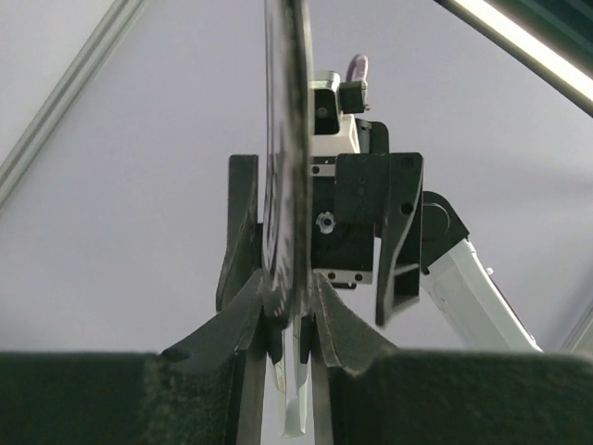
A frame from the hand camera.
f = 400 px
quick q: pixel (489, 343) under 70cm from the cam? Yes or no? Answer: yes
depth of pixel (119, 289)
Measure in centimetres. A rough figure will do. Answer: 73cm
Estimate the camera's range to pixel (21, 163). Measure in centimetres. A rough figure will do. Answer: 70cm
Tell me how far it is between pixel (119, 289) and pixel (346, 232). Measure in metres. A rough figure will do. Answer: 0.57m
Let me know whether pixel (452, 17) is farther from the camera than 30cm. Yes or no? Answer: yes
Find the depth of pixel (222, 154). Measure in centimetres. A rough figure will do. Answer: 75cm
